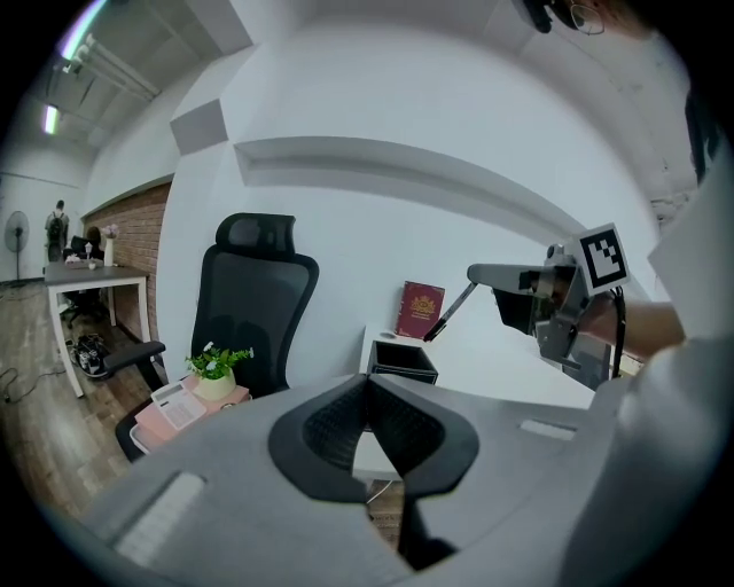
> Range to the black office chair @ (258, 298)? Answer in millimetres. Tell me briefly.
Approximately 564 mm.
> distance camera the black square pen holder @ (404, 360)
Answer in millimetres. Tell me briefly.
Roughly 281 mm.
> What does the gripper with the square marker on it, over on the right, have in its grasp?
A dark pen
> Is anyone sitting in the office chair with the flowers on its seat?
No, nobody is sitting in that chair.
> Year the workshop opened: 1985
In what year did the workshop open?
1985
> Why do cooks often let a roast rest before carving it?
Resting helps the meat hold on to its juices when it is cut.
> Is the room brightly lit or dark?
Brightly lit
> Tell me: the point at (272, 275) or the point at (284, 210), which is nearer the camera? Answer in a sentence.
The point at (272, 275) sits closer.
